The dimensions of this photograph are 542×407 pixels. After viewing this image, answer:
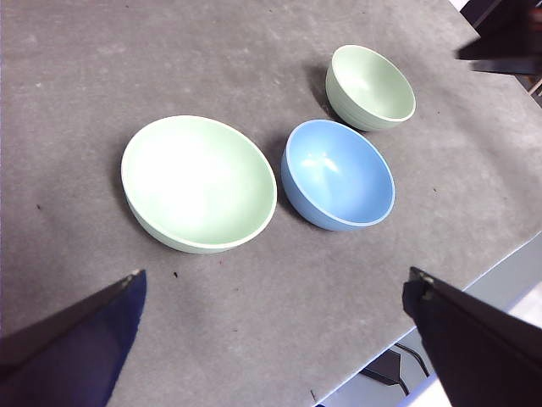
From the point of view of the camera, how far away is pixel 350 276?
42.2cm

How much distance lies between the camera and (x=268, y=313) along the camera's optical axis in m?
0.360

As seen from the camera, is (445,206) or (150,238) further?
(445,206)

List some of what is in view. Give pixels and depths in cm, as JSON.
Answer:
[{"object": "blue bowl", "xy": [339, 174], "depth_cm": 47.7}]

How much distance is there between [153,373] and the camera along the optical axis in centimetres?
29.7

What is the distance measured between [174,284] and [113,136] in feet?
0.535

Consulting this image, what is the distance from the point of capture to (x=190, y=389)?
0.302 metres

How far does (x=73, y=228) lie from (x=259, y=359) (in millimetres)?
194

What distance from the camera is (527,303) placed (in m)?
0.524

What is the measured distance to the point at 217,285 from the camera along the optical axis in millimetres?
354

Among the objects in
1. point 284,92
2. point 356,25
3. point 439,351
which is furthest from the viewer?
point 356,25

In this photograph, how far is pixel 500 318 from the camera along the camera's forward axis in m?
0.095

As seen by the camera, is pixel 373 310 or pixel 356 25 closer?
pixel 373 310

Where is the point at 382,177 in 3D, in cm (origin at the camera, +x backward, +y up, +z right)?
(-45.0, 3.1, 12.3)

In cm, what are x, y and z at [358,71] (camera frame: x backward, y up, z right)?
(-61.5, 21.2, 13.0)

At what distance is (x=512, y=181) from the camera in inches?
26.42

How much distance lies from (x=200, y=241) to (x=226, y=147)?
100 millimetres

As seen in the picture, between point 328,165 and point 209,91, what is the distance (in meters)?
0.172
